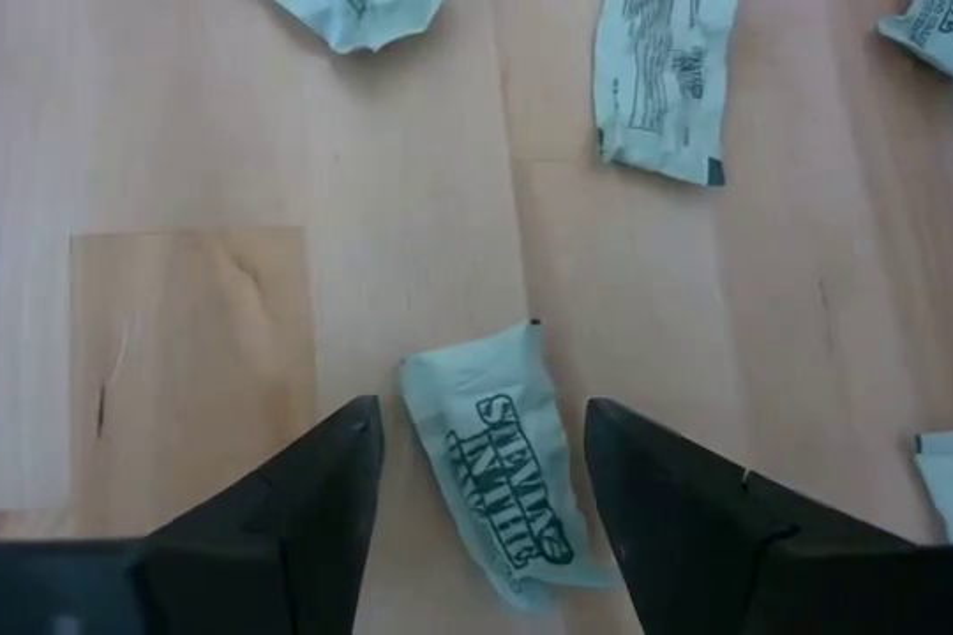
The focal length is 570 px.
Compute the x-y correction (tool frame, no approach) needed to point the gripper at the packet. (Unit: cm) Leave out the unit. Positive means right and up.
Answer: (0.2, -0.6)
